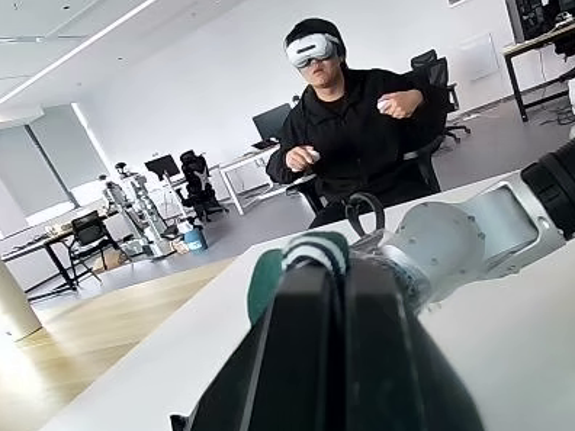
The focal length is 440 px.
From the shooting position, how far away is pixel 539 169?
10.87 inches

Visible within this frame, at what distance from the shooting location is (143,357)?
23.13 inches

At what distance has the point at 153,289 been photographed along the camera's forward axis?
97.5 cm

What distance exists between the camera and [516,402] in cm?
27.6

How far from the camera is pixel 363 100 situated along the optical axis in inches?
49.46

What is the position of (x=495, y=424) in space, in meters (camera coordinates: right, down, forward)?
(0.133, 0.134, 0.269)

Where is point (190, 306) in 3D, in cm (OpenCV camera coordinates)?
(-15.0, 14.4, 69.9)

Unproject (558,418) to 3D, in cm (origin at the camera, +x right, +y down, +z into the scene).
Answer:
(16.6, 12.4, 25.4)

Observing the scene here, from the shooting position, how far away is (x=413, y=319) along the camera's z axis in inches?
2.76

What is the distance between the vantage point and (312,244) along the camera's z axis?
100 mm

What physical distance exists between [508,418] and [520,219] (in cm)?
12.8

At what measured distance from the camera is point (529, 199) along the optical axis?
0.27 meters

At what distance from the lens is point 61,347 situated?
85.9 cm
